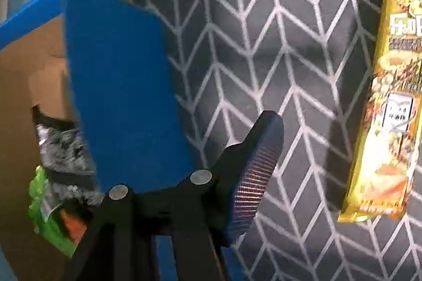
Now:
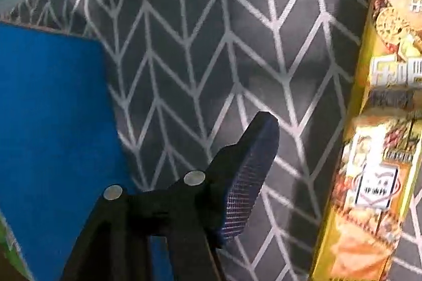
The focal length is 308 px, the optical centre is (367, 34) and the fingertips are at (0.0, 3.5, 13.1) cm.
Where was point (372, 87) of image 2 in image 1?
[391, 36]
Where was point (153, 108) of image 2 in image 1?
[210, 71]
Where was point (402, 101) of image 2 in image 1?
[413, 46]
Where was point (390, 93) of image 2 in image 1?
[404, 40]
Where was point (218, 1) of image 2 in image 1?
out of view
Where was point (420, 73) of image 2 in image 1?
out of view
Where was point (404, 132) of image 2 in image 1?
[416, 69]
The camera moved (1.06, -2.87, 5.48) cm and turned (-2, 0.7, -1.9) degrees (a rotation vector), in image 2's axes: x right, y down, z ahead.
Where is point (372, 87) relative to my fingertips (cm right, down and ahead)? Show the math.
In image 1: (391, 36)
Lens distortion: small
Corrected for the turn = (391, 36) rotated by (2, -0.7, 1.9) degrees = (387, 26)
Parallax in y = 26 − 87 = -61 px
Pixels from centre = 26 − 34 = -8 px
Depth = (focal length × move down − pixels from centre × move ahead) ÷ parallax = (308 × (-2.87) − (-8) × 5.48) ÷ (-61) = (-883.96 − (-43.84)) ÷ (-61) = -840.12 ÷ (-61) = 13.8 cm
Right of the camera = (x − centre x) × depth ÷ focal length = (372 − 367) × 13.8 ÷ 308 = 0.2 cm
Down from the camera = (y − centre y) × depth ÷ focal length = (87 − 34) × 13.8 ÷ 308 = 2.4 cm
From the fingertips = (right, down, depth) − fingertips = (0.2, 2.4, 13.8) − (0.0, 3.5, 13.1) = (0.2, -1.1, 0.7) cm
Between the fingers? maybe
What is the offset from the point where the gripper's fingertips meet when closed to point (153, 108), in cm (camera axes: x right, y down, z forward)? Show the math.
In image 1: (210, 71)
Lens distortion: too large to triangulate
Estimated depth ≈ 14.7 cm
Right of the camera ≈ -12.7 cm
Down from the camera ≈ 4.4 cm
From the fingertips = (right, down, depth) − fingertips = (-12.7, 4.4, 14.7) − (0.0, 3.5, 13.1) = (-12.7, 0.9, 1.6) cm
Between the fingers? no
